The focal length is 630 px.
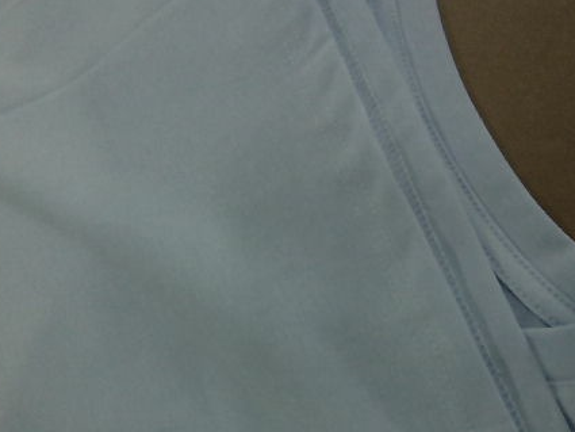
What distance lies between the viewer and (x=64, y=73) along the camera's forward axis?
0.30 metres

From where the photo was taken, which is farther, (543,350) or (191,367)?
(191,367)

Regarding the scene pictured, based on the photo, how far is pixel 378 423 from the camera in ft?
0.68

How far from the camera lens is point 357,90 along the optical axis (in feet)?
0.77

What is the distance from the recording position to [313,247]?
0.23m

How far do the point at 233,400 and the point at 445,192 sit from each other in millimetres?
111

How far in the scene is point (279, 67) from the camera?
252 mm

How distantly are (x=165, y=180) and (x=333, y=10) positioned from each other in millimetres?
97

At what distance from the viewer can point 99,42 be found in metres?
0.30

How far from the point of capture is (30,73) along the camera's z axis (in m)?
0.32

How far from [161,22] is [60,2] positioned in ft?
0.21

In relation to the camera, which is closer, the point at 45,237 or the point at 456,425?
the point at 456,425

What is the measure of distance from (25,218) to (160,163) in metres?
0.08

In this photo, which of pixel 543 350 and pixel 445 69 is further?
pixel 445 69

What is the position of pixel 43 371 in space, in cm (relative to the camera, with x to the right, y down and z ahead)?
(-10.8, 6.9, 28.1)

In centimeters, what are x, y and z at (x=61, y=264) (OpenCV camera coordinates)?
(-10.1, 2.2, 28.7)

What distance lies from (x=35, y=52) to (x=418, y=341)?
0.23m

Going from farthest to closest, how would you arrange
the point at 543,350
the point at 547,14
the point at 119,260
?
the point at 119,260
the point at 547,14
the point at 543,350

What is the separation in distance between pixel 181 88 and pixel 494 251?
14.8 cm

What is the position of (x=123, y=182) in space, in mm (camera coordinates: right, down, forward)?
(-71, -14, 278)

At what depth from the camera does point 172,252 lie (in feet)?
0.85

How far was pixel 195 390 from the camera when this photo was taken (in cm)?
24.5

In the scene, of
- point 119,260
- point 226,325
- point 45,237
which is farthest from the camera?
point 45,237
